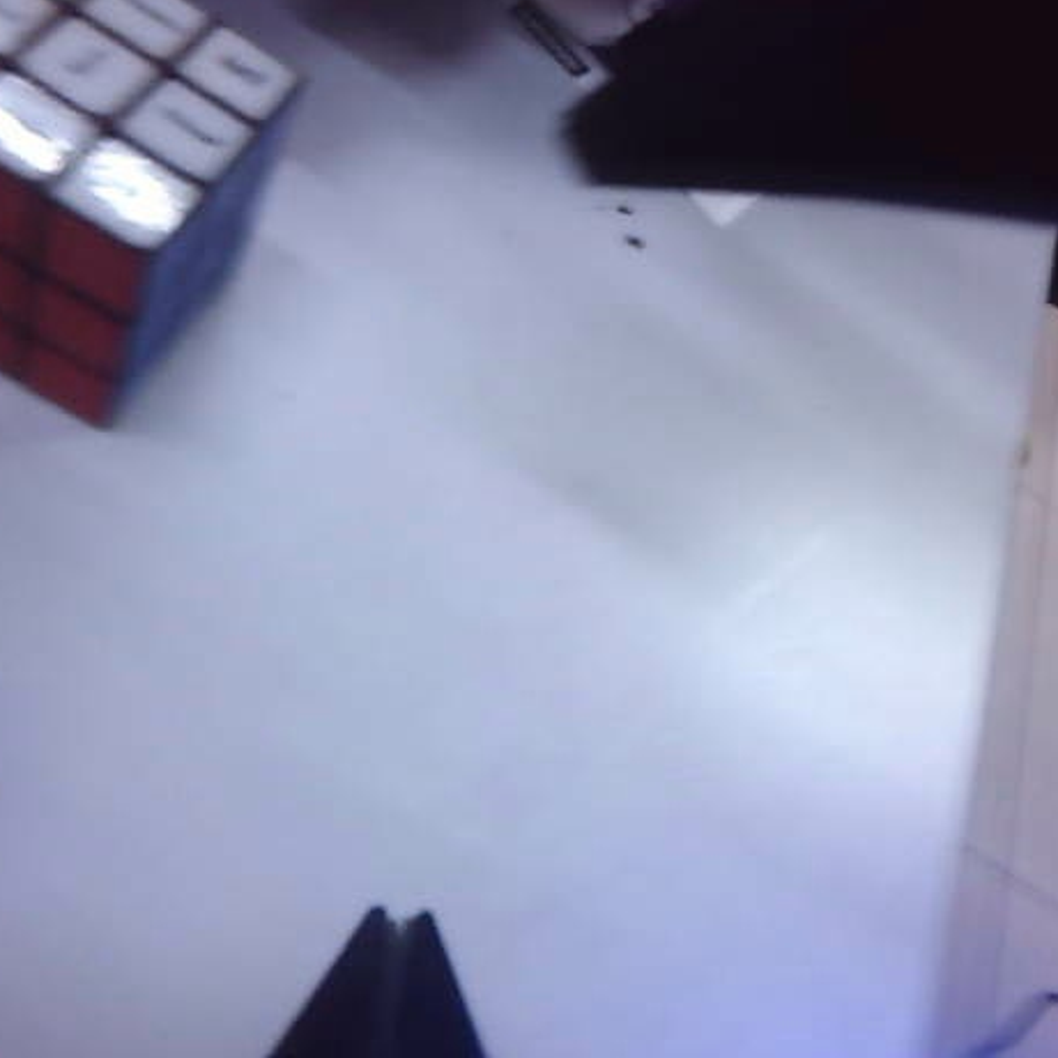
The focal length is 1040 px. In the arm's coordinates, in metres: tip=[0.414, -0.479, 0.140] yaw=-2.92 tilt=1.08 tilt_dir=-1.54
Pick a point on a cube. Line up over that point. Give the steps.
Cube: at (54, 139)
Where the gripper would land: (235, 1021)
Error right in the image ≈ -0.056 m
Error up in the image ≈ 0.117 m
Image right, in the arm's axes = (cos(yaw), sin(yaw)) = (cos(-2.92), sin(-2.92)) = (-0.976, -0.220)
Image up, in the arm's axes = (-sin(yaw), cos(yaw)) = (0.220, -0.976)
Move = error right × image right + error up × image up = -0.056 × (-0.976, -0.220) + 0.117 × (0.220, -0.976) = (0.080, -0.102) m
Target = tip + move = (0.414, -0.479) + (0.080, -0.102) = (0.494, -0.581) m
Distance to move = √(0.080² + (-0.102)²) = 0.130 m
Already lined up (within 0.02 m)? 0.130 ≥ 0.02, so no
